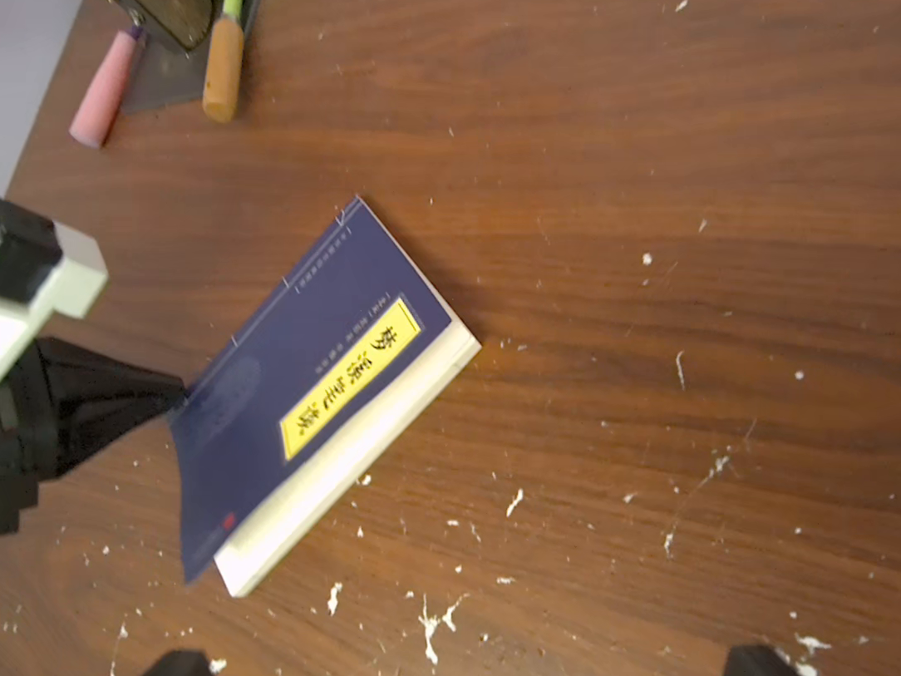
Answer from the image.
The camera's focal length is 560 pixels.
Q: From where this photo was taken, how far away is the book at x=318, y=360? Give it in centimeters. Number only.
A: 33.1
Q: Measure the book at x=318, y=360 for me, longest side. Give it in centimeters. Number only.
A: 20.9
